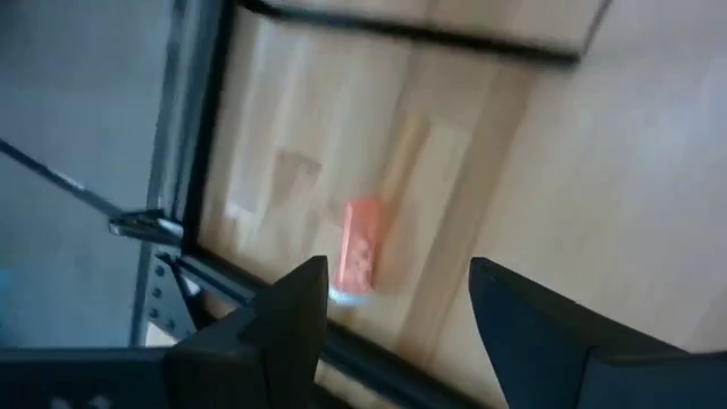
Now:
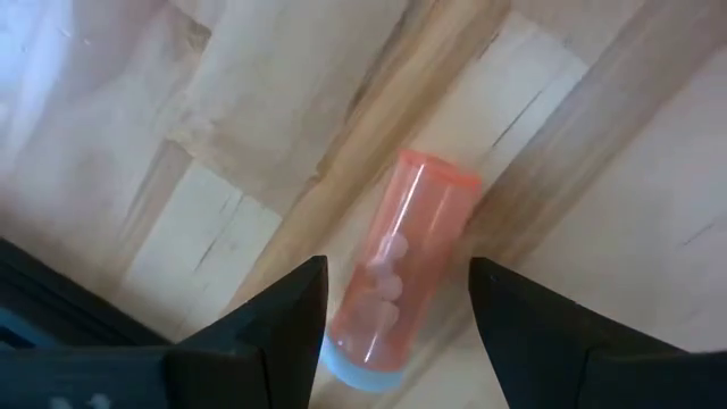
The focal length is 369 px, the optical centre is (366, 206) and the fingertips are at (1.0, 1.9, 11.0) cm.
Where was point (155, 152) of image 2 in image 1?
[306, 218]
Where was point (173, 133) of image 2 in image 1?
[311, 206]
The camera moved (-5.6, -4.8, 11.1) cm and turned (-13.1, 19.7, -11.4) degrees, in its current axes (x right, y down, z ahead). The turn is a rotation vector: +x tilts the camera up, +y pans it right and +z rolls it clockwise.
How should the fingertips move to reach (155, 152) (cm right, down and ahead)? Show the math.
Same point in image 1: (306, 218)
Lens distortion: small
With the camera's turn undone = (306, 218) rotated by (13.1, -19.7, 11.4) degrees = (167, 100)
Disparity in y = 100 - 152 = -52 px
Pixels from centre = 100 - 206 = -106 px
Depth = (focal length * move down - pixels from centre * move ahead) / disparity = (369 * (-4.8) - (-106) * 11.1) / (-52) = (-1771.2 - (-1176.6)) / (-52) = -594.6 / (-52) = 11.4 cm
Right of the camera = (x - centre x) * depth / focal length = (155 - 366) * 11.4 / 369 = -6.5 cm
Down from the camera = (y - centre y) * depth / focal length = (152 - 206) * 11.4 / 369 = -1.7 cm
Offset = (right, down, depth) - fingertips = (-6.5, -1.7, 11.4) - (1.0, 1.9, 11.0) = (-7.5, -3.6, 0.4) cm
Between the fingers? no
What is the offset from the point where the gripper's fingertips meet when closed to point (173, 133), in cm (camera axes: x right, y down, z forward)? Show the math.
Same point in image 1: (311, 206)
Lens distortion: small
With the camera's turn undone = (311, 206) rotated by (13.1, -19.7, 11.4) degrees = (175, 88)
Disparity in y = 88 - 133 = -45 px
Pixels from centre = 88 - 206 = -118 px
Depth = (focal length * move down - pixels from centre * move ahead) / disparity = (369 * (-4.8) - (-118) * 11.1) / (-45) = (-1771.2 - (-1309.8)) / (-45) = -461.4 / (-45) = 10.3 cm
Right of the camera = (x - centre x) * depth / focal length = (173 - 366) * 10.3 / 369 = -5.4 cm
Down from the camera = (y - centre y) * depth / focal length = (133 - 206) * 10.3 / 369 = -2.0 cm
Offset = (right, down, depth) - fingertips = (-5.4, -2.0, 10.3) - (1.0, 1.9, 11.0) = (-6.4, -3.9, -0.7) cm
Between the fingers? no
